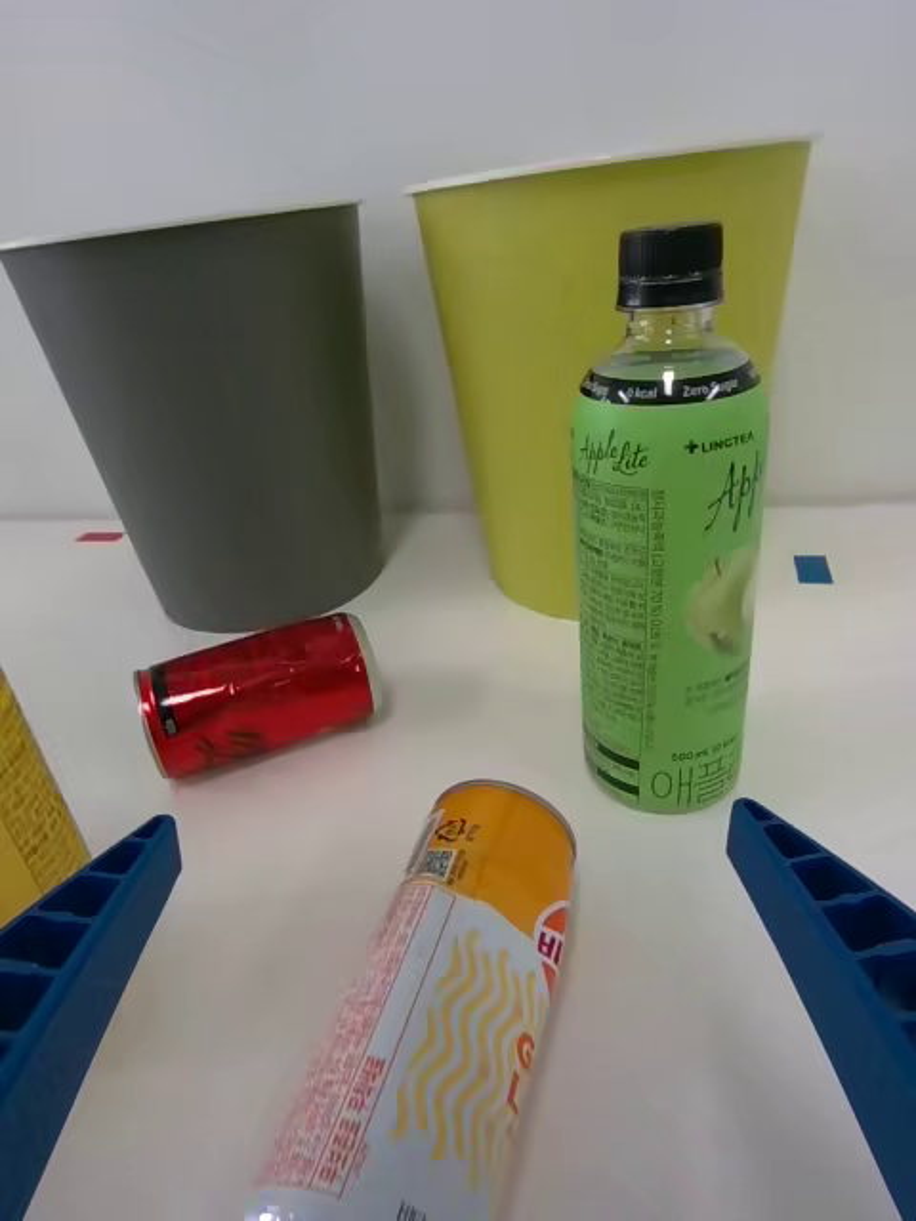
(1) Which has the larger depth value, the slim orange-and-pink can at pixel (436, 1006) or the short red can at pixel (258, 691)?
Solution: short red can
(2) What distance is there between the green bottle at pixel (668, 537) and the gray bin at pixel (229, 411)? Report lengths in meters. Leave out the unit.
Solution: 0.261
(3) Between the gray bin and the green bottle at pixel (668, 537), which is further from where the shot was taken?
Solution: gray bin
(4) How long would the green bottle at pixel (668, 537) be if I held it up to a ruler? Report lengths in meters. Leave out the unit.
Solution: 0.206
